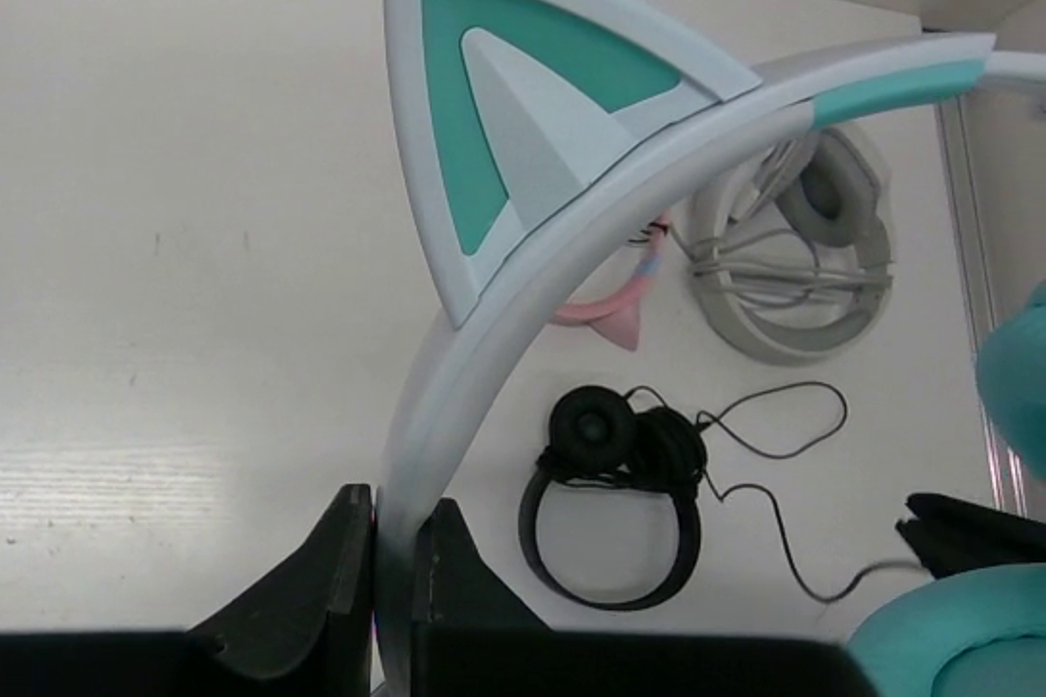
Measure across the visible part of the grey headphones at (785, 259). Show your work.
Actual size ≈ 17.6 cm
Opposite edges: (701, 302), (880, 213)
Size in the image = sqrt((880 - 701)^2 + (302 - 213)^2) = 200 px
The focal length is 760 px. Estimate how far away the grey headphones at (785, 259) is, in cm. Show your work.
Depth = focal length * actual size / size in the image = 760 * 17.6 / 200 = 66.9 cm
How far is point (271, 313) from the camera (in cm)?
56.4
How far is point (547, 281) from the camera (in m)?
0.110
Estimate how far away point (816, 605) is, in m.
0.666
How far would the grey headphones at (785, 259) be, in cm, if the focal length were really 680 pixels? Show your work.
Depth = focal length * actual size / size in the image = 680 * 17.6 / 200 = 59.8 cm
